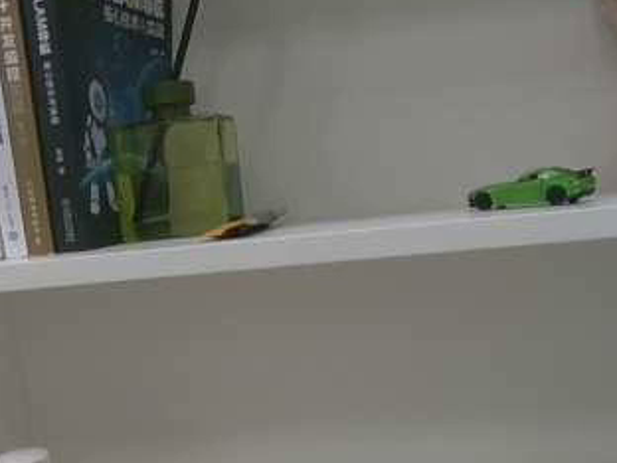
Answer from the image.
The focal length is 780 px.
Question: I'd like the distance from the camera to the spot at pixel (487, 349). Use centimetres. No need to be exact.
Answer: 70

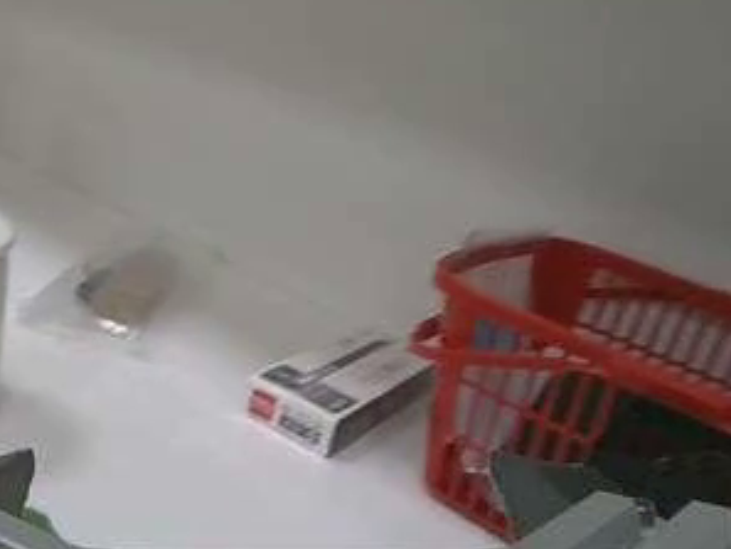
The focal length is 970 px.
Question: I'd like the distance from the camera to the spot at pixel (151, 237). Use centimetres. No need to be exact.
Answer: 74

